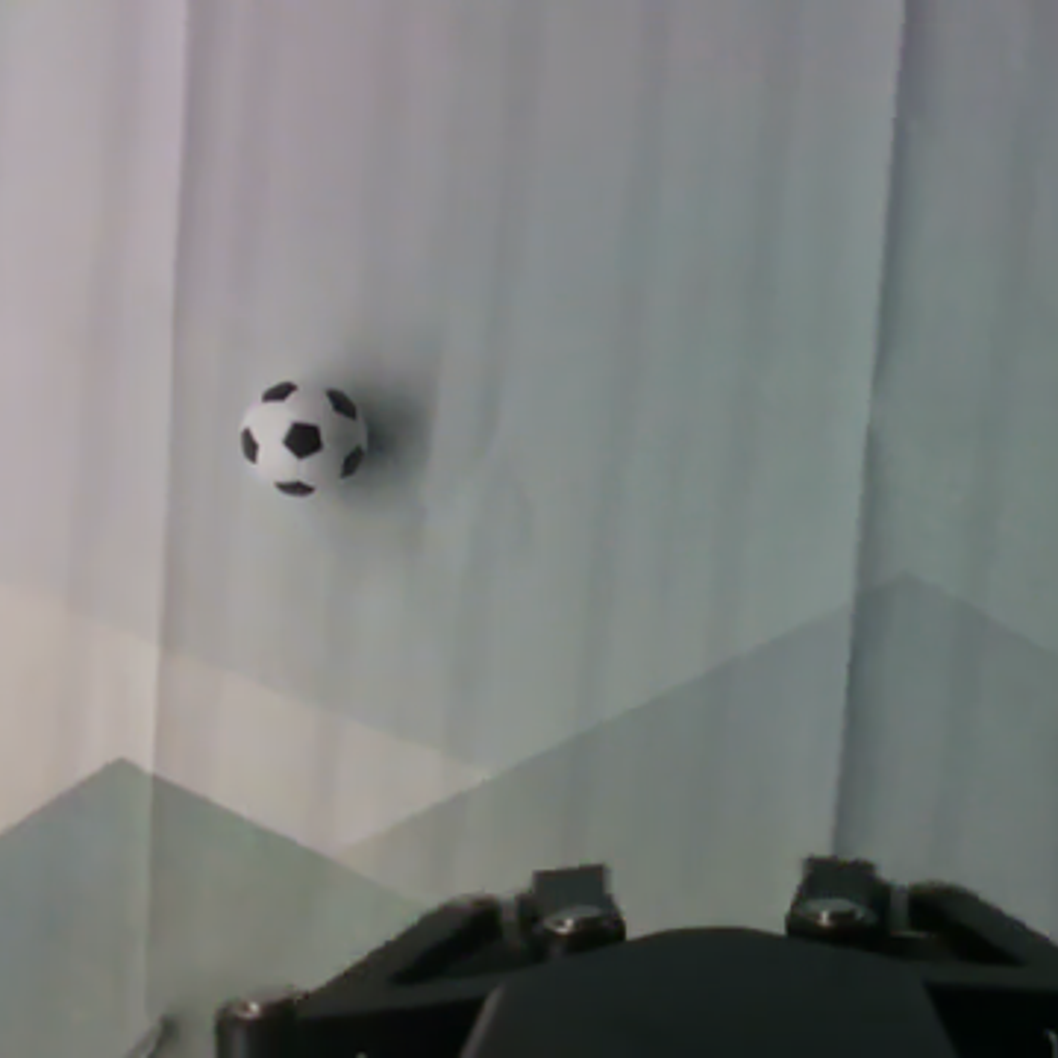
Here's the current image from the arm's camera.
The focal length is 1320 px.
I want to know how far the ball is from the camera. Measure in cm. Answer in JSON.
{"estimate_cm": 38.2}
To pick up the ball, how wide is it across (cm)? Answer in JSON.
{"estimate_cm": 3.3}
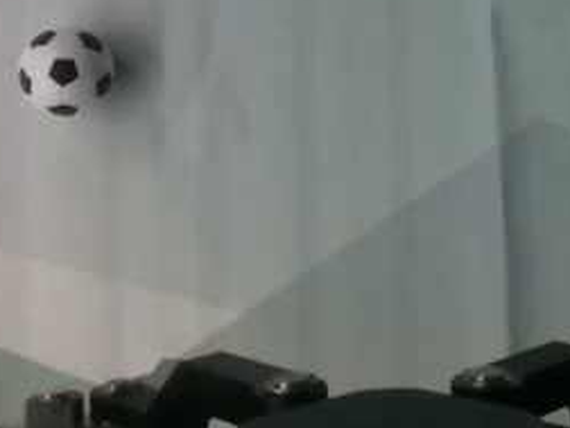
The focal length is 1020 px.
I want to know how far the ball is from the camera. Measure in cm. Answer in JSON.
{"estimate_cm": 39.0}
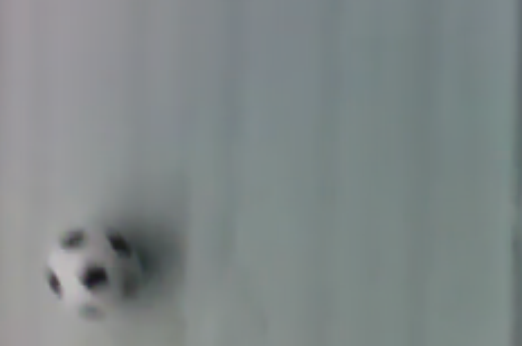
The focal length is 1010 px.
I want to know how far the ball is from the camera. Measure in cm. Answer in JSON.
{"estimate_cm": 39.1}
